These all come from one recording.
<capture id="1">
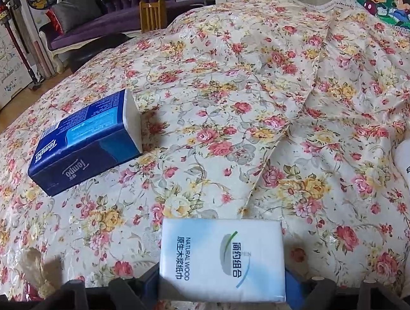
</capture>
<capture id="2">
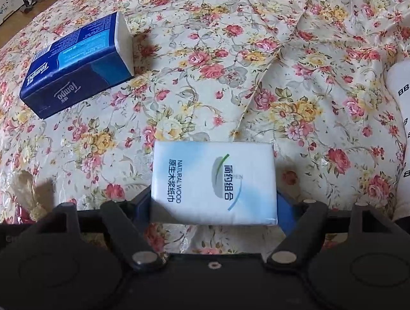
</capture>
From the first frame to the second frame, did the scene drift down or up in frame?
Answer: up
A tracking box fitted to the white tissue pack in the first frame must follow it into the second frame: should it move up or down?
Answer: up
